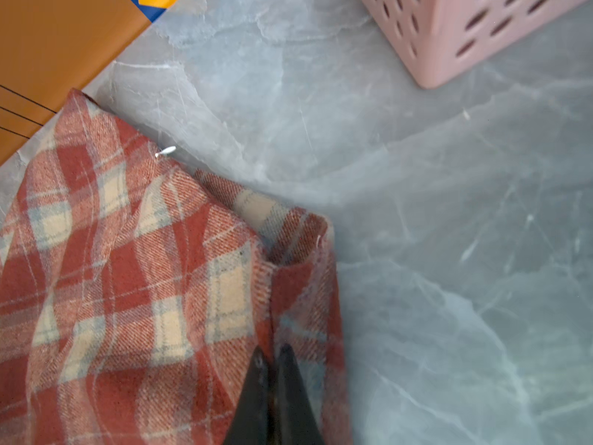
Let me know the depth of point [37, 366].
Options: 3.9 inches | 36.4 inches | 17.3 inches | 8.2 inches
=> 8.2 inches
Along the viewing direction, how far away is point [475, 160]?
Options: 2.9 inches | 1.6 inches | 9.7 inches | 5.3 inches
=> 5.3 inches
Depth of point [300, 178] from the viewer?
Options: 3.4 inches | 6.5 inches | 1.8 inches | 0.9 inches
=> 6.5 inches
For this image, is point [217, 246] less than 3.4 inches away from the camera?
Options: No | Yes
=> No
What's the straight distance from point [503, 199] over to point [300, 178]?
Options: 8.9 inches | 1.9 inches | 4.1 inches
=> 4.1 inches
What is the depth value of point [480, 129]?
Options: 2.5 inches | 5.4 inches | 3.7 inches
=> 5.4 inches
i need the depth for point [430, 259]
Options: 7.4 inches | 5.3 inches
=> 5.3 inches
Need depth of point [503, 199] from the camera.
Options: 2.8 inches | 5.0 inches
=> 5.0 inches
